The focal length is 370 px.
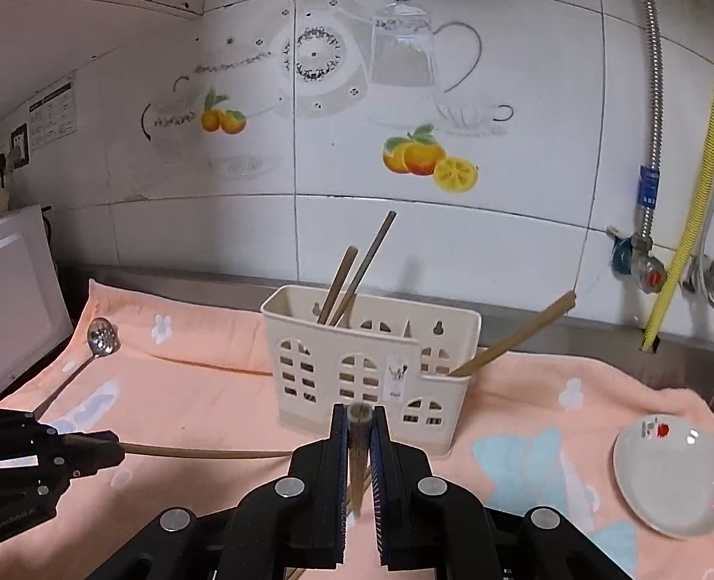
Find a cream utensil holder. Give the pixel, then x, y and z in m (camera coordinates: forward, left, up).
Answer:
(372, 363), at (0.306, -0.013, -0.062)

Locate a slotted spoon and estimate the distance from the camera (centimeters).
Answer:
(103, 338), 48.1 centimeters

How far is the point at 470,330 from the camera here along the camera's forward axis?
0.330 metres

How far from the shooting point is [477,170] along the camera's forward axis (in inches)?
13.86

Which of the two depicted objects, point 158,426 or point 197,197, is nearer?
point 158,426

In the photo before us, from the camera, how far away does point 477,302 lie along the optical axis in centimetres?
41.0

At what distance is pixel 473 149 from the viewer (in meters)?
0.344

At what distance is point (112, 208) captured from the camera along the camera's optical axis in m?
0.481

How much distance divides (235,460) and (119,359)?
0.293 metres

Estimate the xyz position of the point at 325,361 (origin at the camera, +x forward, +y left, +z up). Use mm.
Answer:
(321, 28, -63)

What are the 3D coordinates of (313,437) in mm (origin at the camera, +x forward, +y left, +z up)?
(366, 46, -156)

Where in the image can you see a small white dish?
(671, 480)

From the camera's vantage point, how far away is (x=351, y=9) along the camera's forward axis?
307 millimetres

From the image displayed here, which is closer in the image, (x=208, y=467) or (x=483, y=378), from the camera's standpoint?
(x=208, y=467)

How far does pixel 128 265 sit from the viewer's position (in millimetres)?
518

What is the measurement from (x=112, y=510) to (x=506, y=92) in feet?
1.851

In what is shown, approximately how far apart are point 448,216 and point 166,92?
0.389 meters

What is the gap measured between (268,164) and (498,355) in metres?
0.317

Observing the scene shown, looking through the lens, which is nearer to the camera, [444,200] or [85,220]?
[444,200]

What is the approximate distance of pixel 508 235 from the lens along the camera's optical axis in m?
0.371
